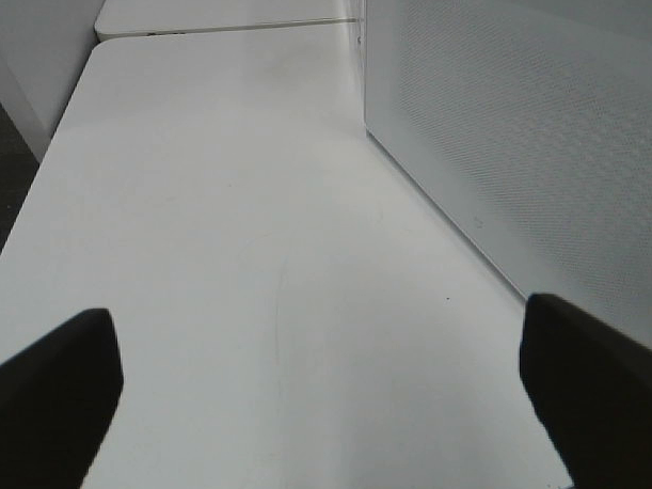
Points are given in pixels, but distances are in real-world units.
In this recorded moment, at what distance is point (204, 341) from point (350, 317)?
0.110 metres

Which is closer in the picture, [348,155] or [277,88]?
[348,155]

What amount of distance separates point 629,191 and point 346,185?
10.07 inches

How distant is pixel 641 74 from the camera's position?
0.778 feet

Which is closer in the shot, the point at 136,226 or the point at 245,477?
the point at 245,477

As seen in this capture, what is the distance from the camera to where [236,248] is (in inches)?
17.54

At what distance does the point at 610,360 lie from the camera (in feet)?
0.298

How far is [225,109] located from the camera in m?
0.567

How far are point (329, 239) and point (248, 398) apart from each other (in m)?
0.147

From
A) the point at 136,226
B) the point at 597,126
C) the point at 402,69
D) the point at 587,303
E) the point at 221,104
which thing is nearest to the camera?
the point at 597,126

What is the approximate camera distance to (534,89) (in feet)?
0.985

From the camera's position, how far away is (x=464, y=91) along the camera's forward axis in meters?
0.357

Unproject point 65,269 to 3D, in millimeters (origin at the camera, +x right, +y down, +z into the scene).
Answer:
(-217, 21, 442)

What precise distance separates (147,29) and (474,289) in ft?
1.777

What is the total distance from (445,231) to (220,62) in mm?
357

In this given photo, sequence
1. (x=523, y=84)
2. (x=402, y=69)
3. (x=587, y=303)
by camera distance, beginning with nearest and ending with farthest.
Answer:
1. (x=523, y=84)
2. (x=587, y=303)
3. (x=402, y=69)

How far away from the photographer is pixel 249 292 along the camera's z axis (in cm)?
41.7

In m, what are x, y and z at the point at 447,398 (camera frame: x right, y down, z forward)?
(0.081, 0.102, 0.356)

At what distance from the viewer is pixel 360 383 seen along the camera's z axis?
1.199ft

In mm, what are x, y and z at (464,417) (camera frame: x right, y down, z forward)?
(89, 112, 347)

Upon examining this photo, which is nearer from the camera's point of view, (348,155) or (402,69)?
(402,69)

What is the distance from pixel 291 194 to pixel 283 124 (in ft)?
0.340

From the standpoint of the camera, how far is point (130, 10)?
71.4cm
